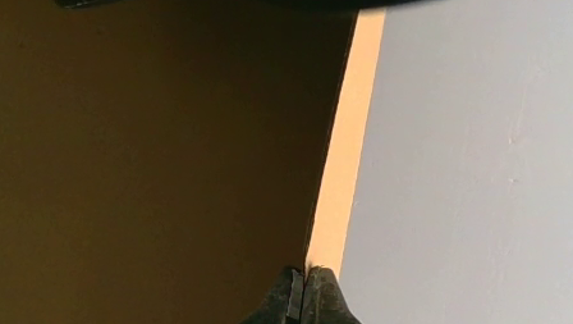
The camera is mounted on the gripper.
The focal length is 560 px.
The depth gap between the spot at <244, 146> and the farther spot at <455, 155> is 37.1 centimeters.
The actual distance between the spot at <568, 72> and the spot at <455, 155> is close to 13.5 centimeters.
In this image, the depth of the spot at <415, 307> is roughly 59.2 centimeters.
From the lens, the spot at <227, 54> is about 20.5 centimeters away.
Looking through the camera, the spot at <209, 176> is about 20.1 centimeters away.
